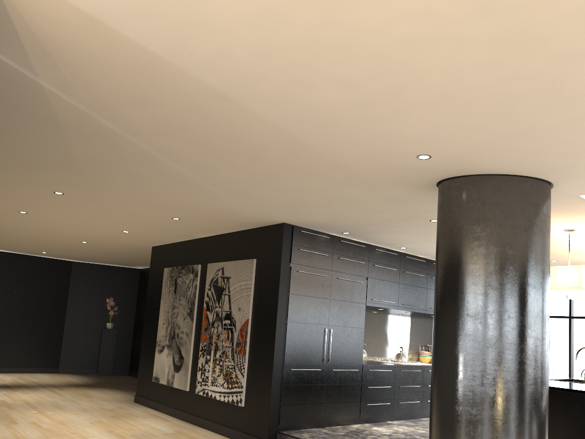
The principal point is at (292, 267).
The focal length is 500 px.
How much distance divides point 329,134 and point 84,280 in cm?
1071

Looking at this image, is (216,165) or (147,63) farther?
(216,165)

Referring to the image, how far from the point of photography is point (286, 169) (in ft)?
13.7

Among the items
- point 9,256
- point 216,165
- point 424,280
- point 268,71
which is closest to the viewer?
point 268,71

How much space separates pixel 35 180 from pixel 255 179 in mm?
2343

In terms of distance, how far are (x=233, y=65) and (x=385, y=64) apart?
0.77m

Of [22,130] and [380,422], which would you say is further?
[380,422]

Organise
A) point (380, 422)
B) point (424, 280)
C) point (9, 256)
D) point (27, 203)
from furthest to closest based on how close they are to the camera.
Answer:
point (9, 256) > point (424, 280) > point (380, 422) > point (27, 203)

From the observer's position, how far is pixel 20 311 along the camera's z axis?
11.7 m

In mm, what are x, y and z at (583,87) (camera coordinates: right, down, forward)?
(1465, -906, 2539)

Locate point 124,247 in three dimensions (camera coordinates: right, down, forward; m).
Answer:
(-3.16, -0.38, 9.49)

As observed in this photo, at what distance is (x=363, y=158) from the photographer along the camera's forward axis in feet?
12.4

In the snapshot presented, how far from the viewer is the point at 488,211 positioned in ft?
12.8

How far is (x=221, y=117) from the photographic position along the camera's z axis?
323 cm

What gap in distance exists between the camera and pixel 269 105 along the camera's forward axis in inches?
118

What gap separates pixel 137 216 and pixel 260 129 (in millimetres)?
3615

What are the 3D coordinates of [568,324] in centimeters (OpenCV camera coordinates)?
(502, 104, 916)

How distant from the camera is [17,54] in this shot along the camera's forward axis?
8.60ft

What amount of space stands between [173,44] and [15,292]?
1098cm

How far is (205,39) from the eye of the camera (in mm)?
2355

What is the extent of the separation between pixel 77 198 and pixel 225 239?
2119 mm

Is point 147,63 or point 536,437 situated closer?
point 147,63

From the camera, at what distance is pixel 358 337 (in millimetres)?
6961
